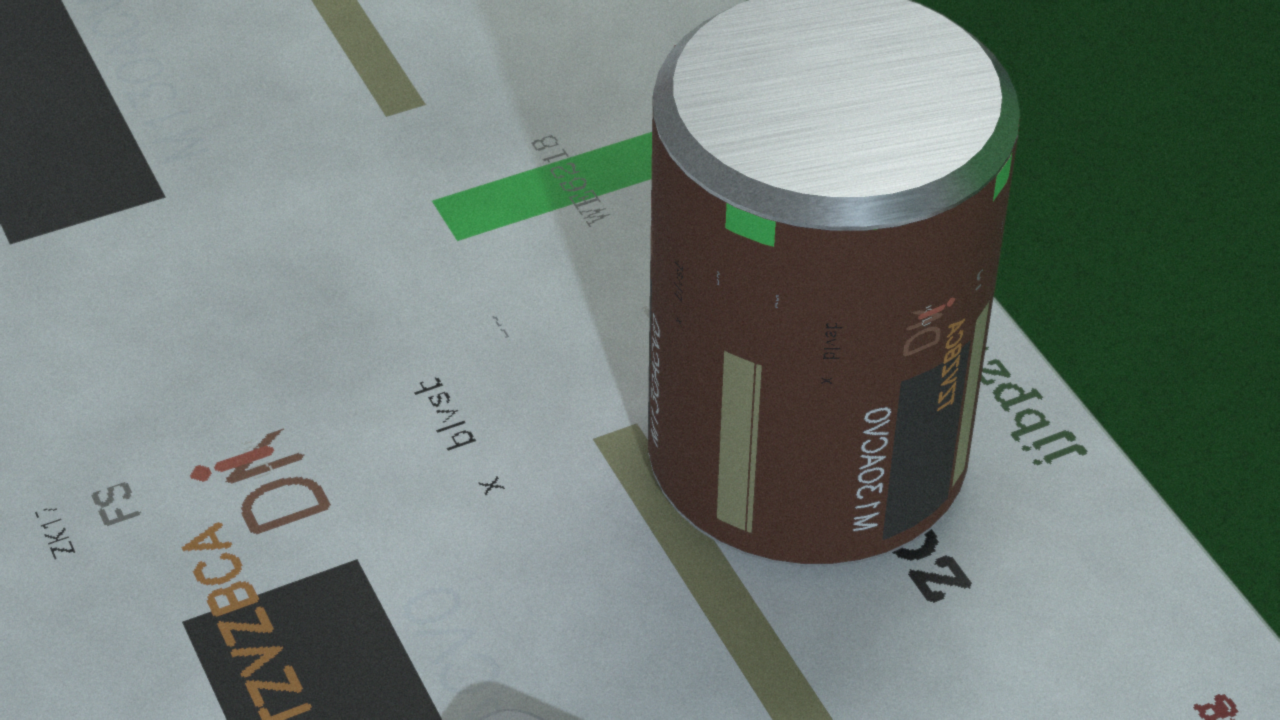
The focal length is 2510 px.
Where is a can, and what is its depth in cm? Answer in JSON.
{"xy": [823, 272], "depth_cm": 49.0}
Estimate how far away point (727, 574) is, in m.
0.557
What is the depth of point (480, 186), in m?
0.647
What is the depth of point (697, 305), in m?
0.513
